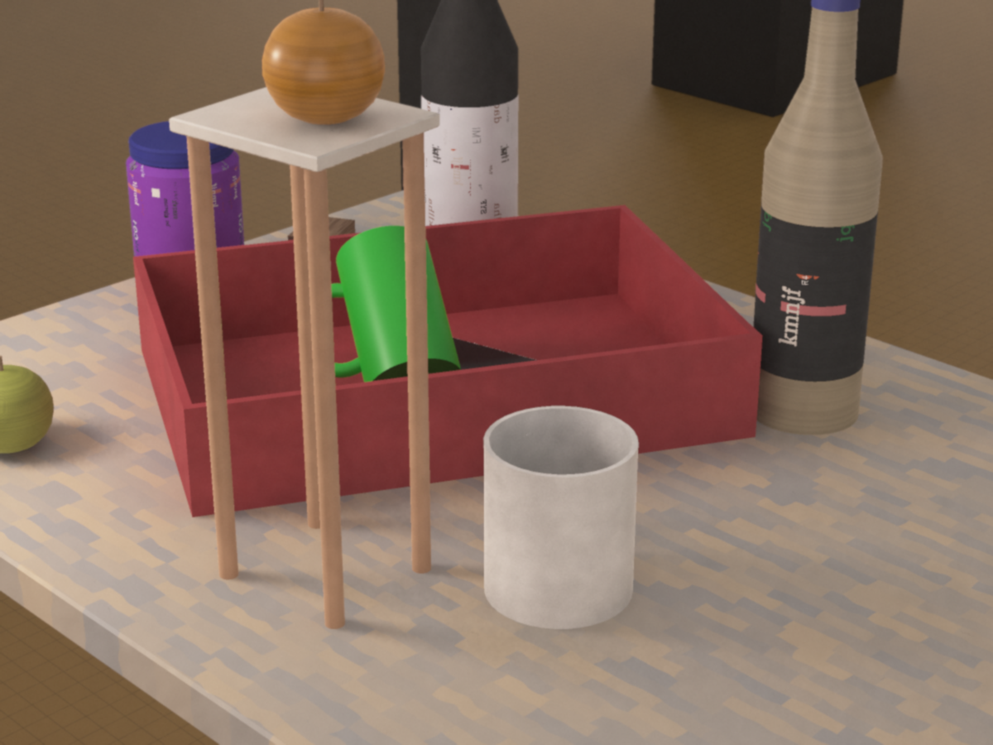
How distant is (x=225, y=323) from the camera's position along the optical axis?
138.0 centimetres

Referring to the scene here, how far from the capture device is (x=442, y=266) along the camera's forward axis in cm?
141.3

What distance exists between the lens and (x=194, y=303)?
1366mm

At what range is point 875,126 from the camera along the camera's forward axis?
13.932 feet

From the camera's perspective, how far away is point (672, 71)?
14.685 ft

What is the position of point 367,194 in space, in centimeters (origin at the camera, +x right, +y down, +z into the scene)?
(-26.6, -36.9, 383.1)

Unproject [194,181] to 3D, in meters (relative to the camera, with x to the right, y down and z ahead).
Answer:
(-0.160, -0.101, 0.980)

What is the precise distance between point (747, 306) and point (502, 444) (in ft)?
1.456

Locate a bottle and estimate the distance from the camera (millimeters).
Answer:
(817, 238), 1192 millimeters

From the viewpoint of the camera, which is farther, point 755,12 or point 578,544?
point 755,12

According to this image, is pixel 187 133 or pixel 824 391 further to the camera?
pixel 824 391

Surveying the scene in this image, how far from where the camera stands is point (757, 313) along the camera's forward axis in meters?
1.247

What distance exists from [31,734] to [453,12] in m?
1.143

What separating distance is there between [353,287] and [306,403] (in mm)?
184

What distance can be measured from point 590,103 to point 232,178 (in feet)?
10.023

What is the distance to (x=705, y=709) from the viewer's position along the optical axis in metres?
0.968

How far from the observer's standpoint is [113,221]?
12.092 ft

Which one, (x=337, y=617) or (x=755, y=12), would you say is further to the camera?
(x=755, y=12)
